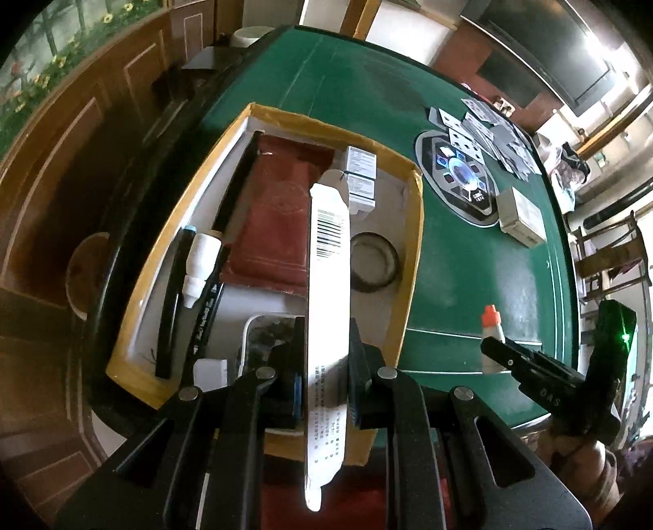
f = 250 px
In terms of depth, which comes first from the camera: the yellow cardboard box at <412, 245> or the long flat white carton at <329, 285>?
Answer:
The long flat white carton is nearer.
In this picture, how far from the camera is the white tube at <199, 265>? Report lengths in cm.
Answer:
Roughly 19 cm from the viewpoint.
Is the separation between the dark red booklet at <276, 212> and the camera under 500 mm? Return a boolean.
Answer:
true
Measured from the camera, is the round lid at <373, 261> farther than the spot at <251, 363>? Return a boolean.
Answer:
true
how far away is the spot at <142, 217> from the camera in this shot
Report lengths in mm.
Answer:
216 mm from the camera.
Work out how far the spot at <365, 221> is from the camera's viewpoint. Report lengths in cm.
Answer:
Estimated at 27 cm.
